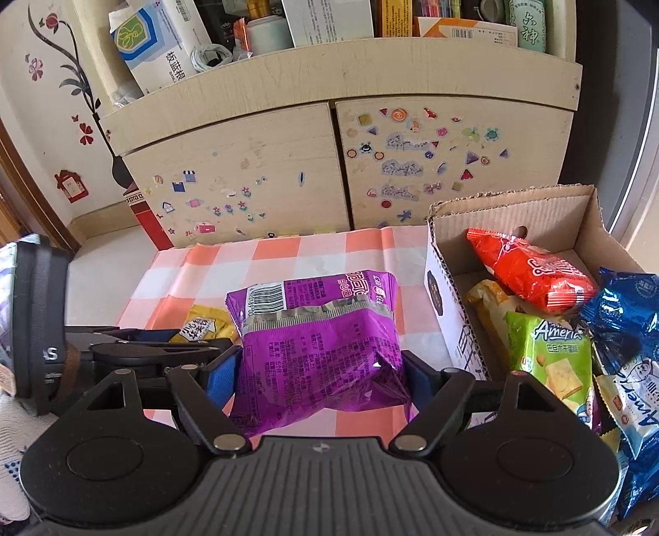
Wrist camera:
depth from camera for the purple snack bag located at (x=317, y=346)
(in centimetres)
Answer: I'd say 11.9 centimetres.
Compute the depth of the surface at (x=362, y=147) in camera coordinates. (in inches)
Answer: Roughly 11.3 inches.
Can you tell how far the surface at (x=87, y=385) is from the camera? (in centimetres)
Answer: 11.6 centimetres from the camera.
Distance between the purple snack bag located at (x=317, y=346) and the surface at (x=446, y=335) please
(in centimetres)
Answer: approx 14.6 centimetres
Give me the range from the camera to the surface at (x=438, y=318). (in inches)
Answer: I'd say 9.5 inches.
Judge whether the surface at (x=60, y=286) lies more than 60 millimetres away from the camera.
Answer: yes
